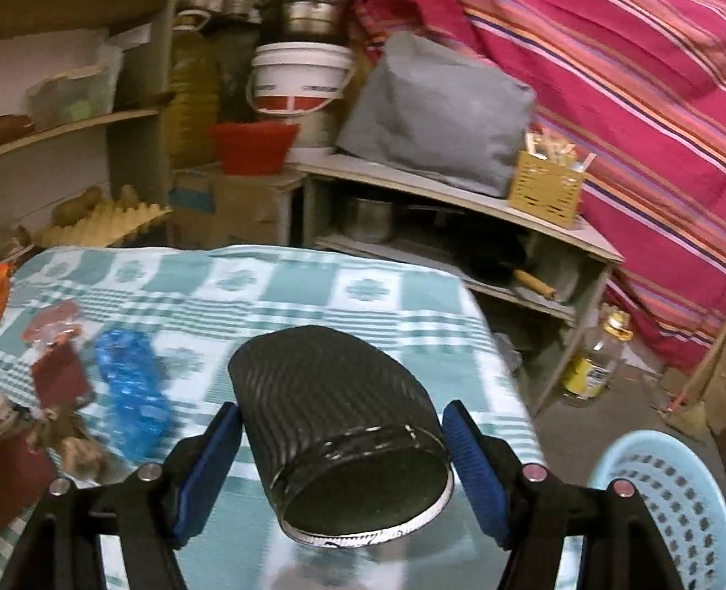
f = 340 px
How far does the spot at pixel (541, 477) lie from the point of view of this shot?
6.6 centimeters

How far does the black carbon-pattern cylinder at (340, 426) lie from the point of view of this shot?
8.2 centimeters

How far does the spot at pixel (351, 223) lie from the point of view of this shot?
88.5 centimeters

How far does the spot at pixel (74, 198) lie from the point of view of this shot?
60.7 centimeters

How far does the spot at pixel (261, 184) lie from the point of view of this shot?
68.3 centimeters

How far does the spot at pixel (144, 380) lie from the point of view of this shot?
21.8 centimeters

